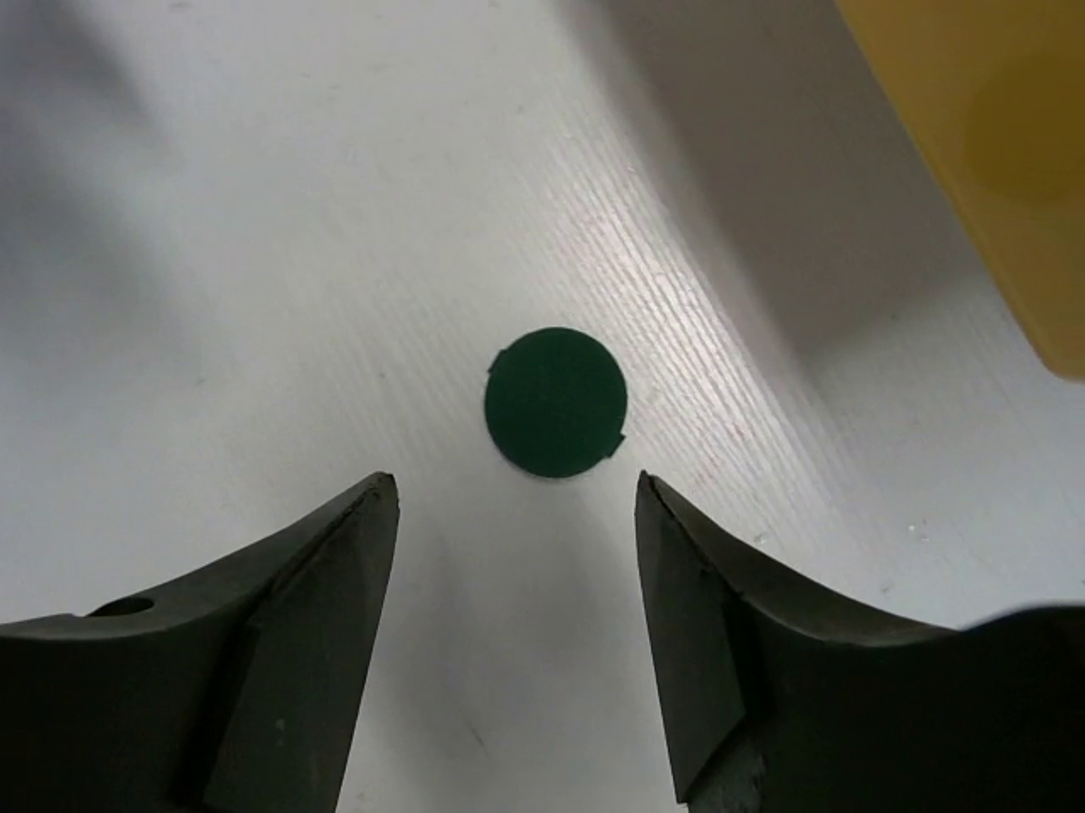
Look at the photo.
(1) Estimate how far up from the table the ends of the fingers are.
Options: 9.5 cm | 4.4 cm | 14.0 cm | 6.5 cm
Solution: 9.5 cm
